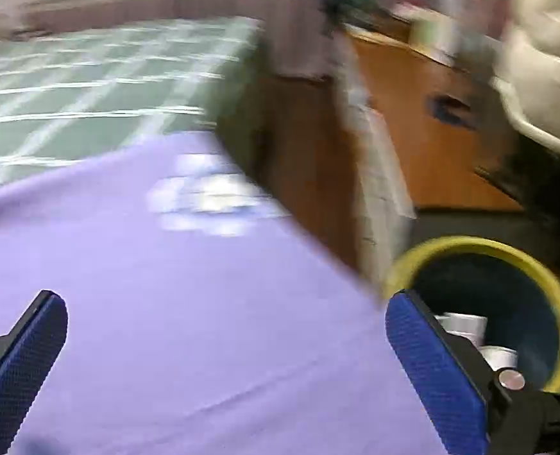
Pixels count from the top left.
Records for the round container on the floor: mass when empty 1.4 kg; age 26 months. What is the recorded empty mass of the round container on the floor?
The recorded empty mass of the round container is 1.4 kg.

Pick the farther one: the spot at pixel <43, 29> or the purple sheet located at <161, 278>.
The spot at pixel <43, 29>

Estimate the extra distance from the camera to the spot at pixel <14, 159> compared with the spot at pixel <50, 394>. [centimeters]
57.8 cm

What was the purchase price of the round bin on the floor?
Cannot be determined.

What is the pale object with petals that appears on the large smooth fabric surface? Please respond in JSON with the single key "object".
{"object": "flower design"}

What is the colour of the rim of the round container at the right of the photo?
The rim of the container is yellow.

